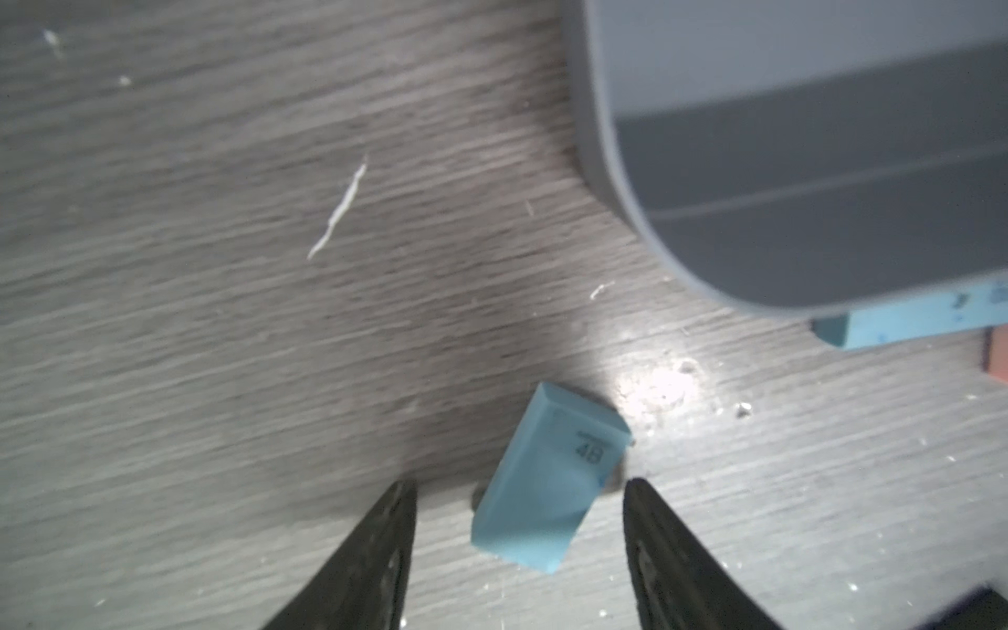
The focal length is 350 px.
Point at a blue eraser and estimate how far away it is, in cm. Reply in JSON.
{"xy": [572, 438], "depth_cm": 8.3}
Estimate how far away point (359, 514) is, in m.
0.096
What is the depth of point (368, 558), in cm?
6.7
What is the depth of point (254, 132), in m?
0.072
